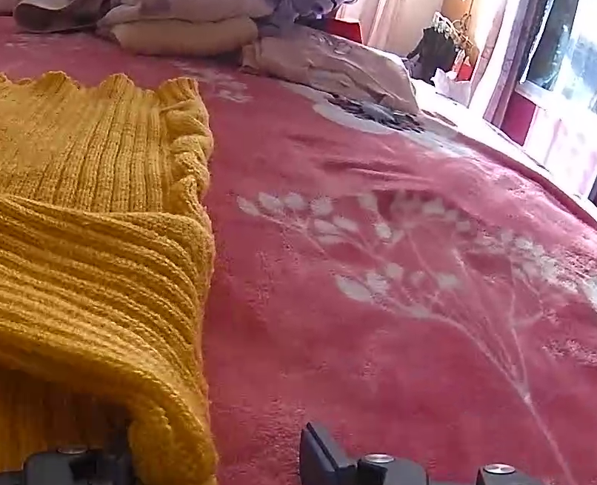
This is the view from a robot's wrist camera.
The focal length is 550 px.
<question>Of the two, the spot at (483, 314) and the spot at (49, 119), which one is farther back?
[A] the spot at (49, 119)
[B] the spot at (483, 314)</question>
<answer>A</answer>
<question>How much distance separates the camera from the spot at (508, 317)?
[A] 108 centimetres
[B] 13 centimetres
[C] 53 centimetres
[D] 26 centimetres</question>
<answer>D</answer>
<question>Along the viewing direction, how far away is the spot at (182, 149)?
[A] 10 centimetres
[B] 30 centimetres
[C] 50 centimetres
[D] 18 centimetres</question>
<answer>B</answer>
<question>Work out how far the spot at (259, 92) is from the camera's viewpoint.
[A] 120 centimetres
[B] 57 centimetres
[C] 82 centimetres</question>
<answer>B</answer>
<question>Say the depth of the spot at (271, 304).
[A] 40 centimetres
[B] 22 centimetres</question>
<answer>B</answer>
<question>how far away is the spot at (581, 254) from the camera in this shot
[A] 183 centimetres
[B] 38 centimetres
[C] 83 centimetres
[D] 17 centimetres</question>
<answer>B</answer>
